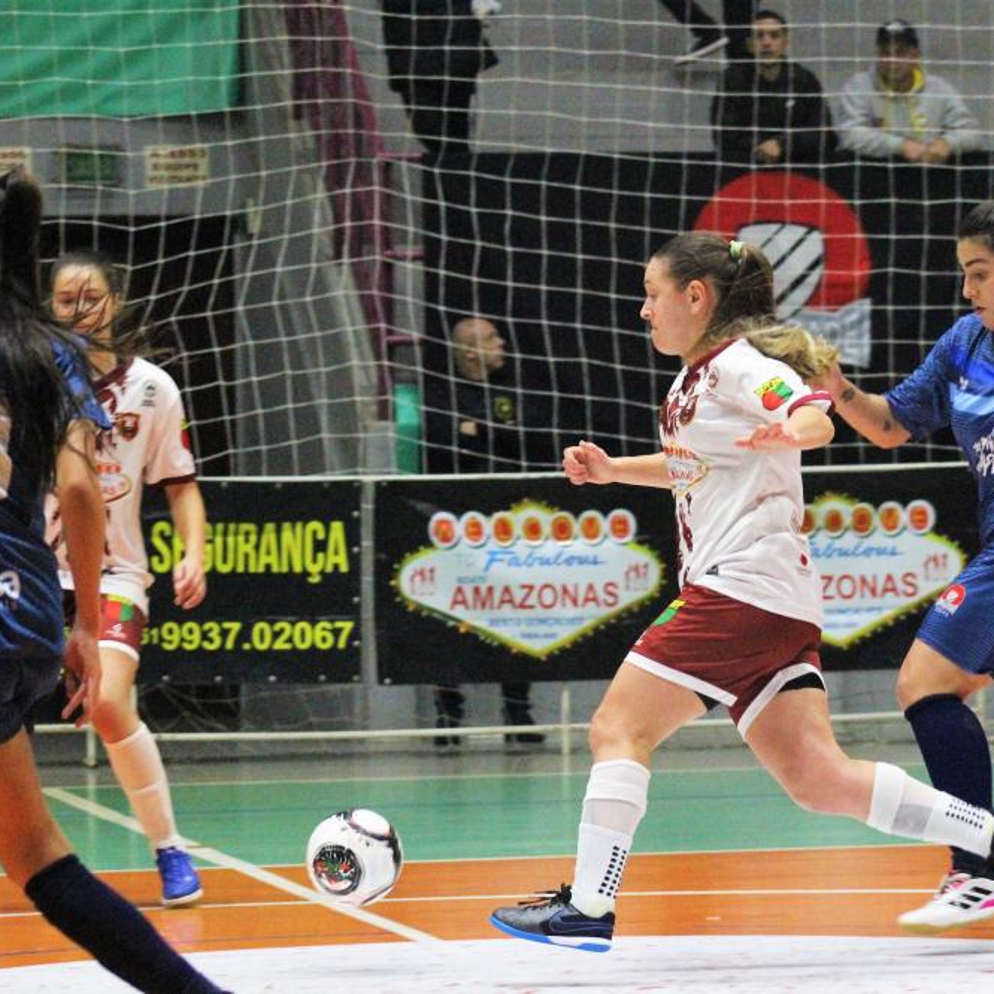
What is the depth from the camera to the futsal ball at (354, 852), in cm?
950.0
